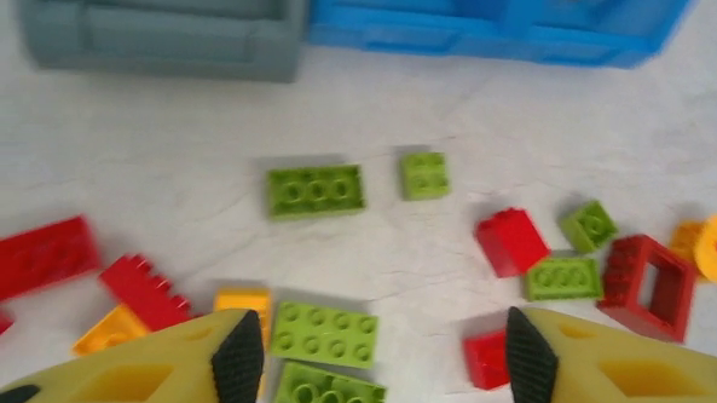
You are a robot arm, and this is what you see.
Prompt: Would a robot be mistaken if it reported that the lime green studded plastic brick seen at 316,399 appears right of the small green brick seen at 589,228 in the camera image?
Response: Yes.

Prompt: Imagine a barrier running down the right edge of the frame. Which would be nearer to it sideways, the lime green studded plastic brick seen at 316,399 or the small green brick seen at 589,228?
Response: The small green brick.

Prompt: A horizontal line sweeps up the photo from the bottom edge. Which of the small green brick seen at 589,228 or the lime green studded plastic brick seen at 316,399 does it touch first?
Response: The lime green studded plastic brick.

